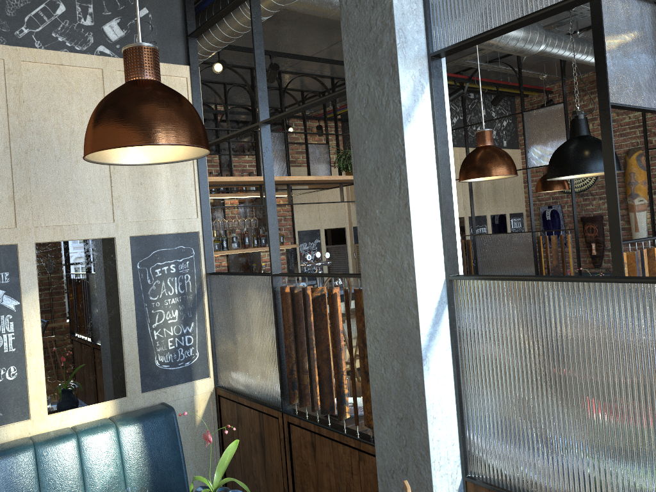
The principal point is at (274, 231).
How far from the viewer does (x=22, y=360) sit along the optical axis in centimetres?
246

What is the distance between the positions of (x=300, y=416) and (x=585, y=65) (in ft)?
20.7

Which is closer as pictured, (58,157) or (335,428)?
(335,428)

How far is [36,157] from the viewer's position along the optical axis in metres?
2.54

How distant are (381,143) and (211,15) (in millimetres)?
2299

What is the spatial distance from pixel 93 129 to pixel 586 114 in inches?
161

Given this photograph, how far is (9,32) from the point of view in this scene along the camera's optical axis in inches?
99.2

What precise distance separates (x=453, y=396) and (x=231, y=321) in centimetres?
135

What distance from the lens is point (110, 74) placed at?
8.99 ft

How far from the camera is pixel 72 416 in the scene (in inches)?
101

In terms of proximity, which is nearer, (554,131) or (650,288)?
(650,288)

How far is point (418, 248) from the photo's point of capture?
1623mm

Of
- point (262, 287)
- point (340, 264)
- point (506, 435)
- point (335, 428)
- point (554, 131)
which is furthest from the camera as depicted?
point (340, 264)

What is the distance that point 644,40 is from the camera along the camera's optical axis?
2.95 m

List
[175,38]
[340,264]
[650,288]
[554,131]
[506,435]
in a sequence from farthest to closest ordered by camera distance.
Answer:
[340,264] → [554,131] → [175,38] → [506,435] → [650,288]

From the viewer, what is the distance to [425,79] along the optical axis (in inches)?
66.1

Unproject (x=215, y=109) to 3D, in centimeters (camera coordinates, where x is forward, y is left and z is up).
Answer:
(711, 74, 154)

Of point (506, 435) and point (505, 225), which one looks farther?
point (505, 225)

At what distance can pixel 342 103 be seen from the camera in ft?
25.2

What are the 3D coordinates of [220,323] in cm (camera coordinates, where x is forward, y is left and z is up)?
(290, 27, -47)

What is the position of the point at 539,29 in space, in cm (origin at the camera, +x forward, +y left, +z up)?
(447, -210, 160)

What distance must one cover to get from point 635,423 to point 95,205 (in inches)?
88.4

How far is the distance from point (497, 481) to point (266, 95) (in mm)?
1714
